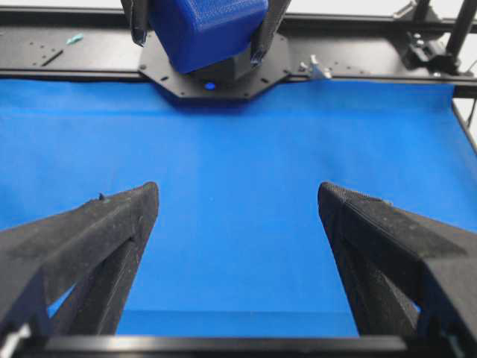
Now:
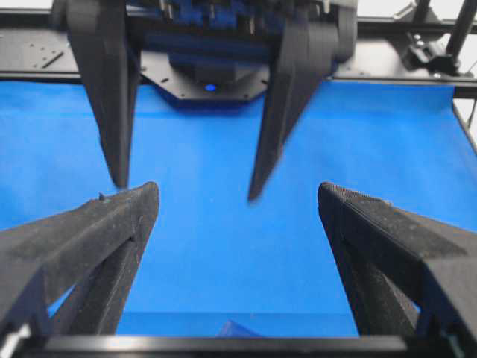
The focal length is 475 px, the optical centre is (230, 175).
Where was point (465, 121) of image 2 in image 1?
[465, 121]
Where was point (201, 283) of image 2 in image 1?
[201, 282]
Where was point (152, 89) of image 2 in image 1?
[151, 88]
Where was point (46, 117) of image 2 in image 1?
[46, 116]
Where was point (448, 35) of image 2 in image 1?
[448, 34]
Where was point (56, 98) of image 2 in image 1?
[56, 96]
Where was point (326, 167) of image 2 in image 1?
[325, 167]
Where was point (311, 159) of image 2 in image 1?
[311, 158]
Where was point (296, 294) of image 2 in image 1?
[296, 294]
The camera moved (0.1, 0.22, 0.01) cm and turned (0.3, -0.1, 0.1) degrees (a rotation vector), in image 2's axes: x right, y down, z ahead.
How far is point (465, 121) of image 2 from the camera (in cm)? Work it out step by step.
Same point in image 1: (465, 121)
Lens distortion: small
Corrected for the turn = (465, 121) rotated by (-0.3, 0.1, -0.1) degrees = (466, 123)
Shift in y = 123 - 121 = 2 px, too small to triangulate
Depth ~ 59.9 cm
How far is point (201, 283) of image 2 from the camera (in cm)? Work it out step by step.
Same point in image 1: (201, 282)
Lens distortion: small
Corrected for the turn = (201, 282) rotated by (-0.3, 0.1, -0.1) degrees = (202, 285)
Shift in y = 285 - 283 = 2 px, too small to triangulate
Depth ~ 42.5 cm
